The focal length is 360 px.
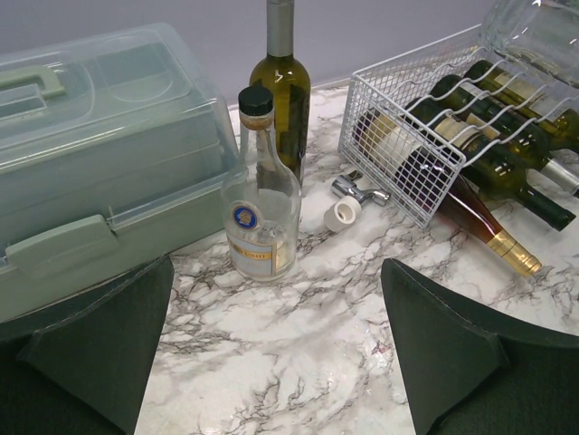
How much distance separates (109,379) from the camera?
0.099 meters

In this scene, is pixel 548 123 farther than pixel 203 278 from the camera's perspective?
Yes

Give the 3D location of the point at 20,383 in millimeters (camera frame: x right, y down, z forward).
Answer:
(-52, 31, 67)

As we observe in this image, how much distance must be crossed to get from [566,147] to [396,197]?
1.050 ft

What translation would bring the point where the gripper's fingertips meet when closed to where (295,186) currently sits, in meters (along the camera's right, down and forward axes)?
(0.010, -0.056, 0.225)

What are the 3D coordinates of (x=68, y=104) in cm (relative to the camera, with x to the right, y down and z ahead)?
(-21.9, -11.4, 34.2)

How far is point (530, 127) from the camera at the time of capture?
20.49 inches

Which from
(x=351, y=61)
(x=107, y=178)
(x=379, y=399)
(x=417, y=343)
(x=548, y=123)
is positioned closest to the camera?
(x=417, y=343)

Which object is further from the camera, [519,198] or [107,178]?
[519,198]

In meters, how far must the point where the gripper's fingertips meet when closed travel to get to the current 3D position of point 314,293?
0.323

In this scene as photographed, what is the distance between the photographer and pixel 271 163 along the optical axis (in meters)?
0.335

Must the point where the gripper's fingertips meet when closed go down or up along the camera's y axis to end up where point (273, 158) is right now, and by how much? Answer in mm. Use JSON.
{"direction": "up", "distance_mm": 79}

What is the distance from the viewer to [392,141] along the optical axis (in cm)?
52.7

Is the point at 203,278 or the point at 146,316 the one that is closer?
the point at 146,316

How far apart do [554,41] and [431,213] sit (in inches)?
12.96

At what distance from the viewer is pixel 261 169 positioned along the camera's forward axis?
0.332m

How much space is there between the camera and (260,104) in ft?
0.923

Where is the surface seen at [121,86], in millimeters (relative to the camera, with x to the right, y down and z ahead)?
(-175, -139, 360)

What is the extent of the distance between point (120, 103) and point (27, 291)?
237 mm

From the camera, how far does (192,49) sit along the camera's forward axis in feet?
1.900

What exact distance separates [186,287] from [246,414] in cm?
17.1

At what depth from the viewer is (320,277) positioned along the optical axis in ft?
1.560

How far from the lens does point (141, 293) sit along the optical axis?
4.69 inches

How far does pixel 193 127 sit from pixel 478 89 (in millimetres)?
485

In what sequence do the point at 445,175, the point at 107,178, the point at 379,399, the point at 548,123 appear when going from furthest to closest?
the point at 548,123 > the point at 445,175 > the point at 379,399 > the point at 107,178

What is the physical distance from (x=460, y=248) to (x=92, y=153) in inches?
18.75

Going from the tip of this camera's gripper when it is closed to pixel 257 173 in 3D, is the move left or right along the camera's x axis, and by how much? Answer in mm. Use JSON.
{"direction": "left", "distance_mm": 26}
